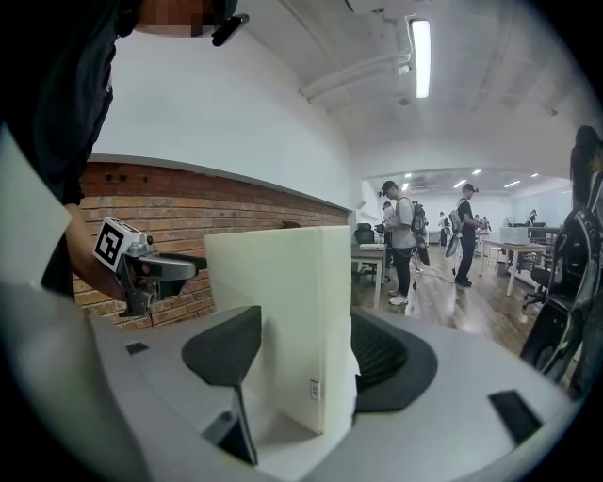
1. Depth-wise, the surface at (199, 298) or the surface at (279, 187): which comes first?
the surface at (199, 298)
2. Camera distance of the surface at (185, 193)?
around 638 millimeters
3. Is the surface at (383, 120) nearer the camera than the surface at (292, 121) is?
no
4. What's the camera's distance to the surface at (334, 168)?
around 2056 millimeters
